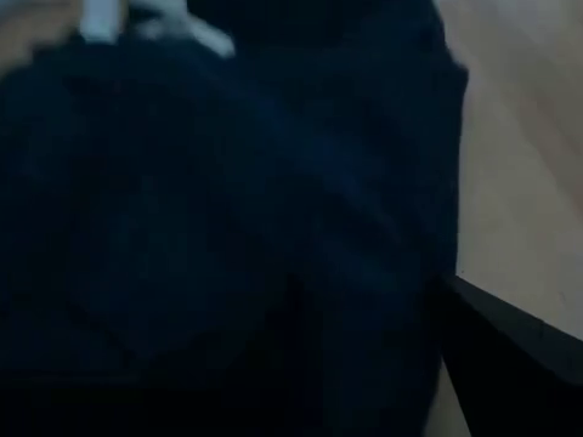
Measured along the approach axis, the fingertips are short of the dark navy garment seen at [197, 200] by 3.2 cm.
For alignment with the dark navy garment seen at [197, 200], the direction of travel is left.
